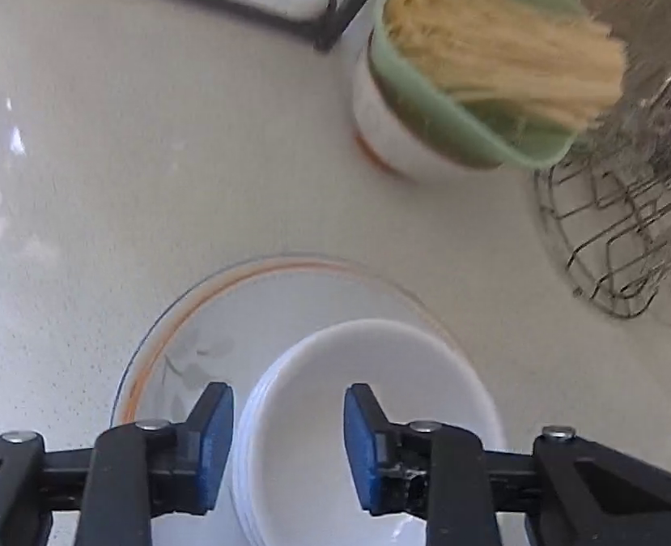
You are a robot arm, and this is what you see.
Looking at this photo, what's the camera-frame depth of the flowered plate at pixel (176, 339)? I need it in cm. 24
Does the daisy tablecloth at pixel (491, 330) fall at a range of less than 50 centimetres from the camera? No daisy tablecloth in view.
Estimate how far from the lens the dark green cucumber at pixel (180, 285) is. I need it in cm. Not found.
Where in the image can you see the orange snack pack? Not in view.
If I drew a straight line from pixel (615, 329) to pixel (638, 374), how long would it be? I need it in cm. 5
